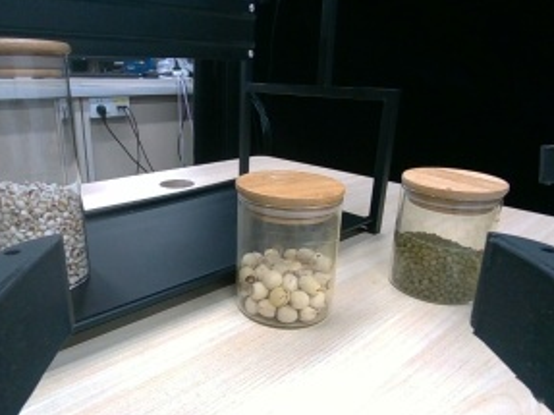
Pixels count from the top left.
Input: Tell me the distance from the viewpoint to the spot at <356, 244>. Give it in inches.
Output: Approximately 16.3 inches
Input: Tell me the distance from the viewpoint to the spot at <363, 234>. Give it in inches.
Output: Approximately 17.5 inches
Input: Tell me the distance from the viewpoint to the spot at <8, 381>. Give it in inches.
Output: Approximately 2.5 inches
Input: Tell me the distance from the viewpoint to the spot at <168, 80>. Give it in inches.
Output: Approximately 82.5 inches
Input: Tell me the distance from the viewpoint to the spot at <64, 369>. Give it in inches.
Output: Approximately 8.4 inches
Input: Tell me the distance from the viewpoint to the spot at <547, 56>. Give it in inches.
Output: Approximately 28.3 inches
